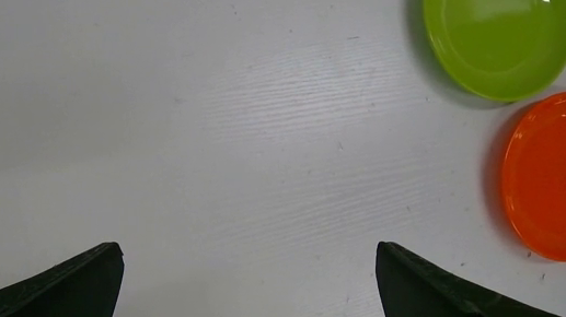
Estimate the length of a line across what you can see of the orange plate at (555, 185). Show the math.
Real size ≈ 14.5 cm
Opposite edges: (555, 95), (555, 259)
Size in the image = 259 - 95 = 164 px
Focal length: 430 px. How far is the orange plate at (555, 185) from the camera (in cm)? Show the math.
Depth = focal length × real size / size in the image = 430 × 14.5 / 164 = 38.0 cm
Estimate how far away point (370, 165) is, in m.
0.351
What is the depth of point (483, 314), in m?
0.082
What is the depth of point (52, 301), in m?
0.102
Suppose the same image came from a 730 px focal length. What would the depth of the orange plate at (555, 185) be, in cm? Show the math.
Depth = focal length × real size / size in the image = 730 × 14.5 / 164 = 64.5 cm
